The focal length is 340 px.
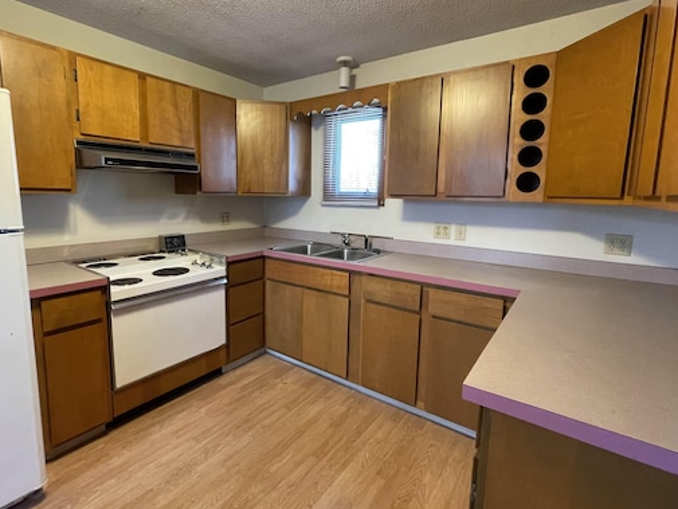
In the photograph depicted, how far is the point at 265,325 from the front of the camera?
286 cm

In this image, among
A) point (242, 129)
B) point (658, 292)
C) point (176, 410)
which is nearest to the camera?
point (658, 292)

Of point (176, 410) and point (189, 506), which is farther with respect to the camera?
point (176, 410)

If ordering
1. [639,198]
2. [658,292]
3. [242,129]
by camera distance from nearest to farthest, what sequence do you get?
[639,198], [658,292], [242,129]

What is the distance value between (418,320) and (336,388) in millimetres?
844

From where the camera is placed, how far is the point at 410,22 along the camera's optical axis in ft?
6.71

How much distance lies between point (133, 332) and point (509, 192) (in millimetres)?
2274

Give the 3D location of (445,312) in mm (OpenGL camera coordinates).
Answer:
(583, -314, -1988)

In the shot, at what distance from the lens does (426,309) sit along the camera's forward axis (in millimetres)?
2061

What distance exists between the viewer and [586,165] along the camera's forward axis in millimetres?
1698

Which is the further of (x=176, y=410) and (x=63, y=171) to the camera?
(x=176, y=410)

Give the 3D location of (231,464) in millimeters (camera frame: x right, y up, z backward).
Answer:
(-553, -1054, -1779)

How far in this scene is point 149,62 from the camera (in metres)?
2.40

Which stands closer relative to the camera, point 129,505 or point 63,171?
point 129,505

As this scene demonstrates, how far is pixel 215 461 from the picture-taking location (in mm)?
1786

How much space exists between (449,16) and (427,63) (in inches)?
18.8

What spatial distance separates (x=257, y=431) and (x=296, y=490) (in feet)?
1.50

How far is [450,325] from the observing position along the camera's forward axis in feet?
6.52

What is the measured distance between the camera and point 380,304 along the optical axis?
2.23m

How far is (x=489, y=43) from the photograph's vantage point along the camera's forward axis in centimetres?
224

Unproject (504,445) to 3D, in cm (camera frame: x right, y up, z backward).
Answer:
(41, -47, -92)

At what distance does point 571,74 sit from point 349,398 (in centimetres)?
223

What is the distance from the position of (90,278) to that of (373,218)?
1976mm
